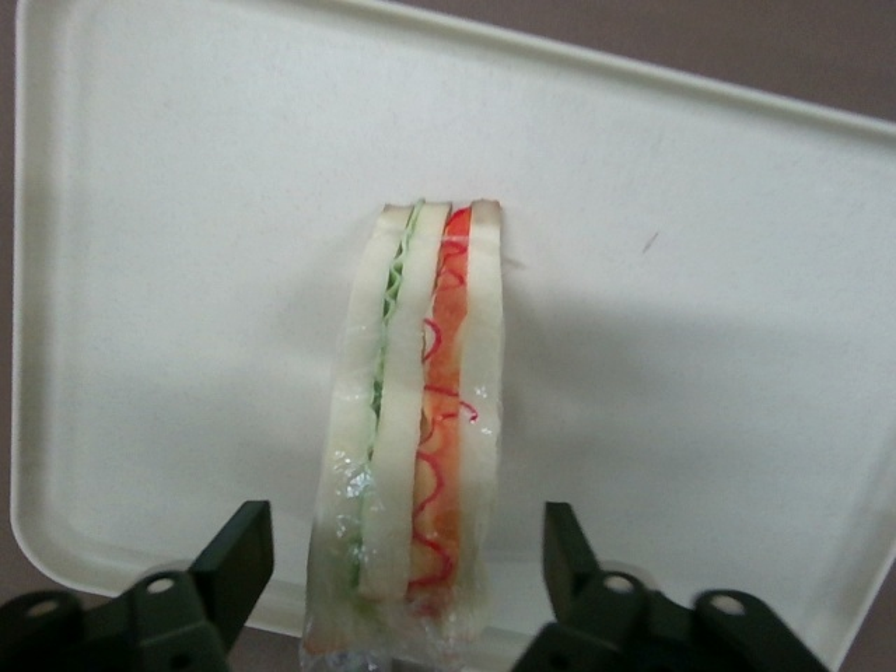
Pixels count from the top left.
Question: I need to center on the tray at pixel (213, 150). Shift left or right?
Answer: left

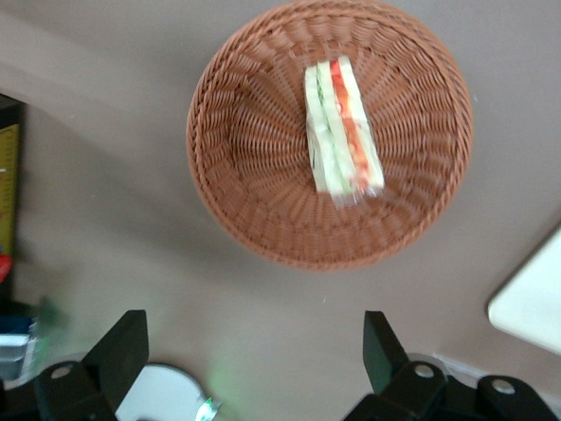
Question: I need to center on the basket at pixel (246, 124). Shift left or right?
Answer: left

